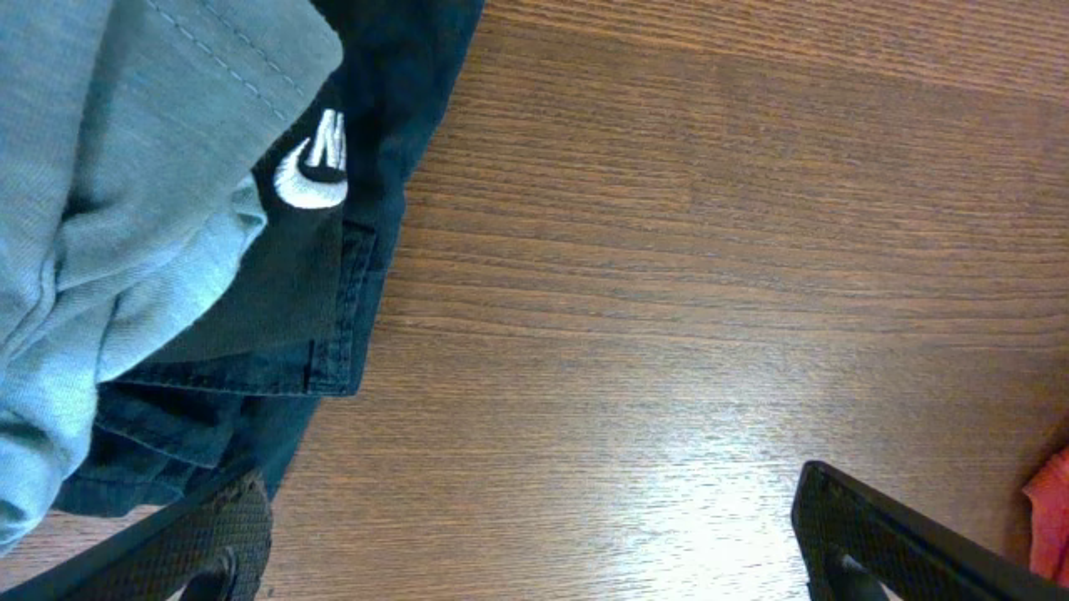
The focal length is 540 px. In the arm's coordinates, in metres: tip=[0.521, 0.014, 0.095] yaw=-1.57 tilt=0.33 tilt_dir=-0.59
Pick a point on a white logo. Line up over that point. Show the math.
White logo: pixel (303, 192)
Where the gripper would land: (478, 344)
Gap right in the picture ≈ -0.046 m
Gap up in the picture ≈ 0.052 m
Picture right, in the arm's axes = (cos(yaw), sin(yaw)) = (cos(-1.57), sin(-1.57)) = (0.001, -1.000)
Picture up, in the arm's axes = (-sin(yaw), cos(yaw)) = (1.000, 0.001)
Move = gap right × picture right + gap up × picture up = -0.046 × (0.001, -1.000) + 0.052 × (1.000, 0.001) = (0.052, 0.046) m
Target = tip + move = (0.521, 0.014) + (0.052, 0.046) = (0.573, 0.060) m
Length of the move = √(0.052² + 0.046²) = 0.069 m
Lined up before moving (within 0.02 m)? 0.069 ≥ 0.02, so no
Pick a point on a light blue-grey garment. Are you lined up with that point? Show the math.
Light blue-grey garment: pixel (157, 89)
Where the gripper would land: (478, 344)
Gap right in the picture ≈ -0.060 m
Gap up in the picture ≈ 0.068 m
Picture right, in the arm's axes = (cos(yaw), sin(yaw)) = (cos(-1.57), sin(-1.57)) = (0.001, -1.000)
Picture up, in the arm's axes = (-sin(yaw), cos(yaw)) = (1.000, 0.001)
Move = gap right × picture right + gap up × picture up = -0.060 × (0.001, -1.000) + 0.068 × (1.000, 0.001) = (0.068, 0.060) m
Target = tip + move = (0.521, 0.014) + (0.068, 0.060) = (0.589, 0.074) m
Length of the move = √(0.068² + 0.060²) = 0.091 m
Lined up (within 0.02 m)? 0.091 ≥ 0.02, so no
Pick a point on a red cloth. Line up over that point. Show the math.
Red cloth: pixel (1038, 491)
Where the gripper would land: (478, 344)
Gap right in the picture ≈ 0.268 m
Gap up in the picture ≈ -0.084 m
Picture right, in the arm's axes = (cos(yaw), sin(yaw)) = (cos(-1.57), sin(-1.57)) = (0.001, -1.000)
Picture up, in the arm's axes = (-sin(yaw), cos(yaw)) = (1.000, 0.001)
Move = gap right × picture right + gap up × picture up = 0.268 × (0.001, -1.000) + (-0.084) × (1.000, 0.001) = (-0.084, -0.268) m
Target = tip + move = (0.521, 0.014) + (-0.084, -0.268) = (0.437, -0.254) m
Length of the move = √((-0.084)² + (-0.268)²) = 0.281 m
Lined up before moving (within 0.02 m)? 0.281 ≥ 0.02, so no
